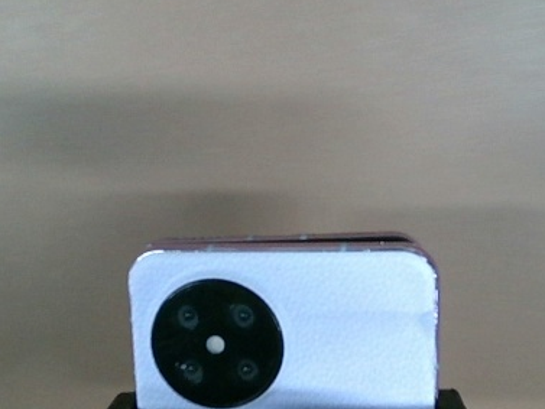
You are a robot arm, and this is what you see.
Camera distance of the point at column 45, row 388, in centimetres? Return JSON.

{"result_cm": 26.9}

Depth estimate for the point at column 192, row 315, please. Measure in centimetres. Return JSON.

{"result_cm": 12.9}

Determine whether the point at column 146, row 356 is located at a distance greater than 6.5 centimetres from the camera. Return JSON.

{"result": true}

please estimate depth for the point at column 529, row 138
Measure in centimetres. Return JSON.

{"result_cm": 22.2}

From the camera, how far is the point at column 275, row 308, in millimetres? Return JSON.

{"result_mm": 126}

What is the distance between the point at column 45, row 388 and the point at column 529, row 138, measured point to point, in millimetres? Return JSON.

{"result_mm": 243}

